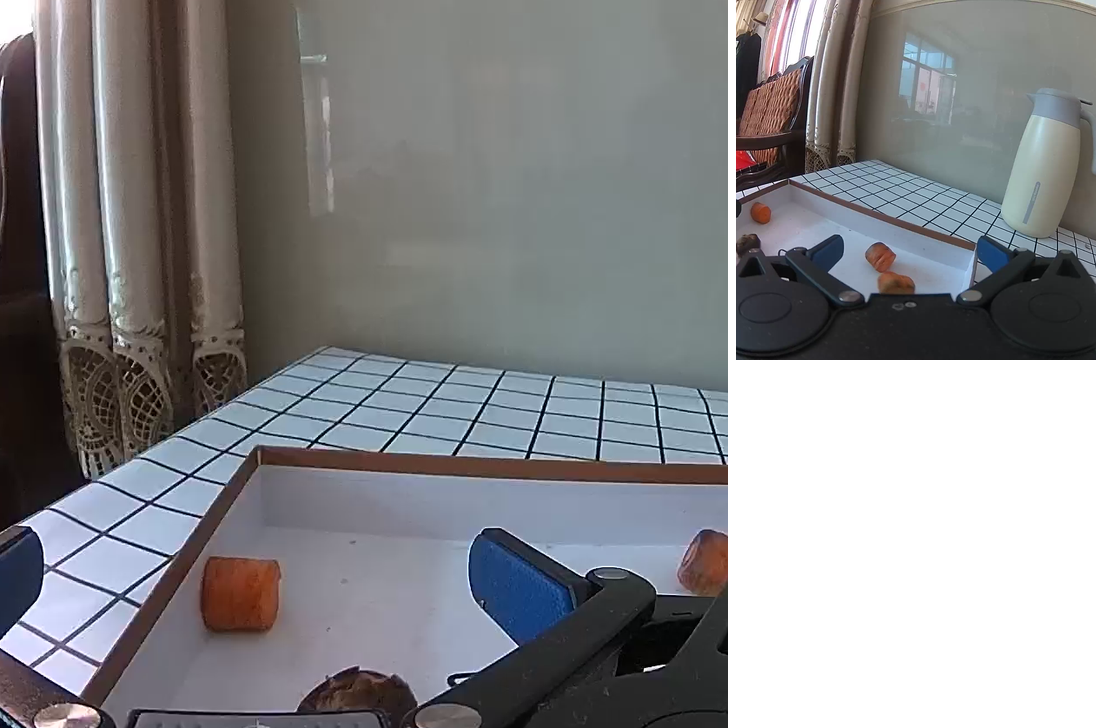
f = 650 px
Report the depth value at the dark brown fruit at pixel (360, 692). Report lengths in cm. Answer: 18.8 centimeters
I'm wondering how far the shallow white tray at pixel (538, 477) is from the dark brown fruit at pixel (360, 692). Report lengths in cm. Answer: 15.2 centimeters
How do pixel (339, 191) and the shallow white tray at pixel (538, 477) compare, which is closer to the camera? Answer: The shallow white tray at pixel (538, 477)
Which of these is closer to the viewer: pixel (178, 69) or pixel (410, 651)? Answer: Pixel (410, 651)
